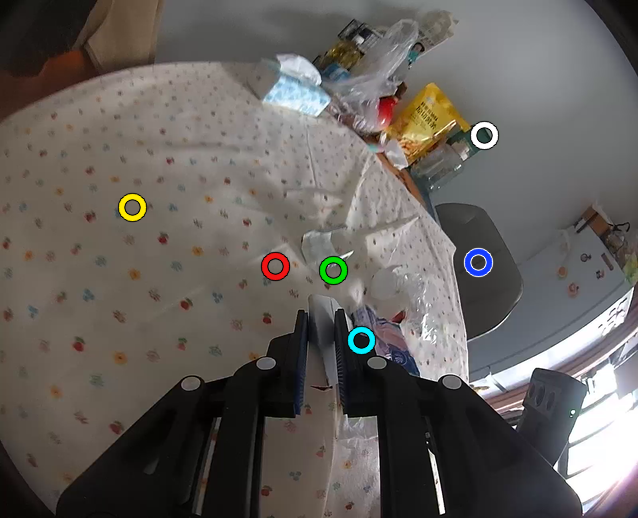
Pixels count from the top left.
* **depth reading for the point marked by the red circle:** 19.0 centimeters
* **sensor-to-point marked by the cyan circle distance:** 9.8 centimeters
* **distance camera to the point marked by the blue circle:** 75.1 centimeters
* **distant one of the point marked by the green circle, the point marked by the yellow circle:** the point marked by the green circle
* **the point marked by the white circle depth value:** 70.9 centimeters
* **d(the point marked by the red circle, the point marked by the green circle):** 6.3 centimeters
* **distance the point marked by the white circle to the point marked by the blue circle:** 49.9 centimeters
